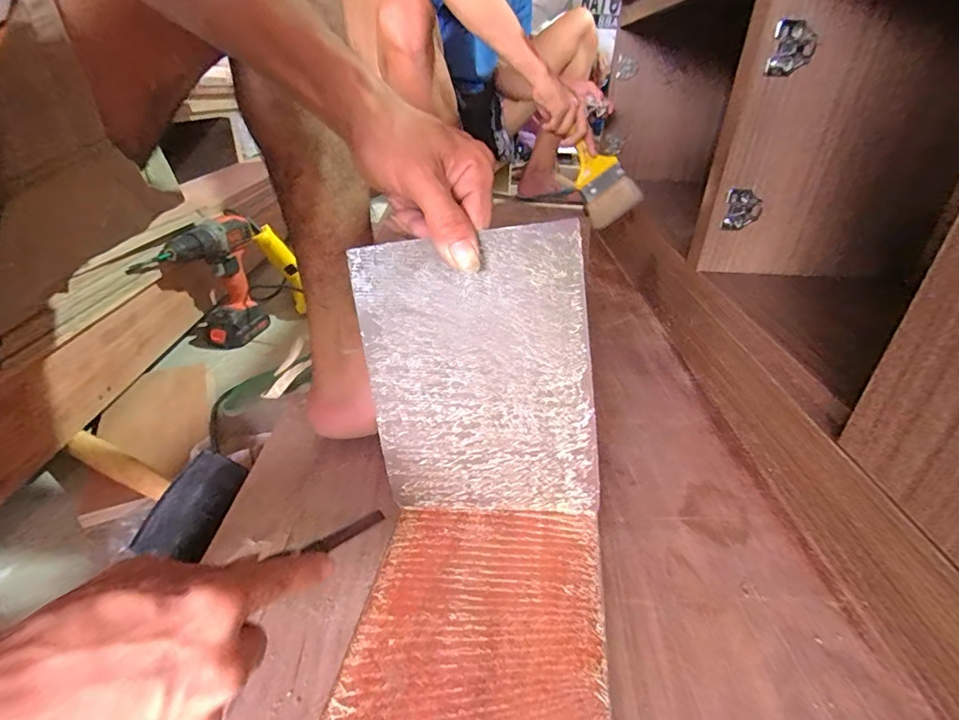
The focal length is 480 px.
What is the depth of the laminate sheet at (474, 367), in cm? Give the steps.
Edge pixels: (485, 230), (485, 510)
Real span ≈ 20.0 cm
Apparent span = 510 − 230 = 280 px
Distance = focal length × real span ÷ apparent span = 480 × 20.0 ÷ 280 = 34.3 cm
